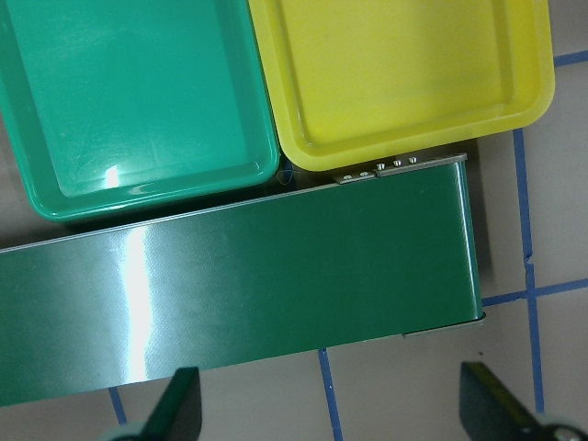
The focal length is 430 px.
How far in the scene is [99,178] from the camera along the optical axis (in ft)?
1.436

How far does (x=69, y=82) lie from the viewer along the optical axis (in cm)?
41.8

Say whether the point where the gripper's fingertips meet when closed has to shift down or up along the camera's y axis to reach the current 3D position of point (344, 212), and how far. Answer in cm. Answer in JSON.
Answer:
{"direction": "up", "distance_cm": 6.5}

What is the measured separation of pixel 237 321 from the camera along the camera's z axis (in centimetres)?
39.5

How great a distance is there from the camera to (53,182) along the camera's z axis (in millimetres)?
435

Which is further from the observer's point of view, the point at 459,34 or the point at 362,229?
the point at 459,34

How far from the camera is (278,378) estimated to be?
1.597 feet

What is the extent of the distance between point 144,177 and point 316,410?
324 mm

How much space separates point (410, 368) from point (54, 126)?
0.459 m

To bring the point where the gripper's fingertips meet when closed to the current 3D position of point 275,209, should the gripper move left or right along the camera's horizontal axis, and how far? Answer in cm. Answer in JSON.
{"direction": "left", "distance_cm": 3.0}

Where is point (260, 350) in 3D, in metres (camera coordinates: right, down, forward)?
(-0.033, 0.122, 0.400)

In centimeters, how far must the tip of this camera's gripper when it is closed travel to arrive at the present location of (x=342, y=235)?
22.6

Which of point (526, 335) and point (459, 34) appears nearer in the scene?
point (459, 34)

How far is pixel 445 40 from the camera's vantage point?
0.414m

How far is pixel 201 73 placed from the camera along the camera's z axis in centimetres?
41.8

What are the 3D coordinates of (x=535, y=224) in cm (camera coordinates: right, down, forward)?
(25.4, 0.4, 45.4)

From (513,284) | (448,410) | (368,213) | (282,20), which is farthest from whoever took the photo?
(448,410)

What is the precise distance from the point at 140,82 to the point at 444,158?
11.68 inches

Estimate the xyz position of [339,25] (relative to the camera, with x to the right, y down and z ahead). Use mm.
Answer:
(42, -188, 410)

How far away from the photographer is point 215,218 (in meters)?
0.376

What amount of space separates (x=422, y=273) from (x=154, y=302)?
24.5cm

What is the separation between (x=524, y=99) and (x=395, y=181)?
162 millimetres

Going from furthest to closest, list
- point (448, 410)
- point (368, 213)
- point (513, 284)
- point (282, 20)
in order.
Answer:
point (448, 410)
point (513, 284)
point (282, 20)
point (368, 213)

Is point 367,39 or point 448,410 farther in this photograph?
point 448,410

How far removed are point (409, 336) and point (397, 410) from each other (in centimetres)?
14.6

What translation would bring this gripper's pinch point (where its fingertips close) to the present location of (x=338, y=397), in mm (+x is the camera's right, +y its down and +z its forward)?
(37, 146, 332)

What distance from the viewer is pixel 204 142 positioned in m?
0.431
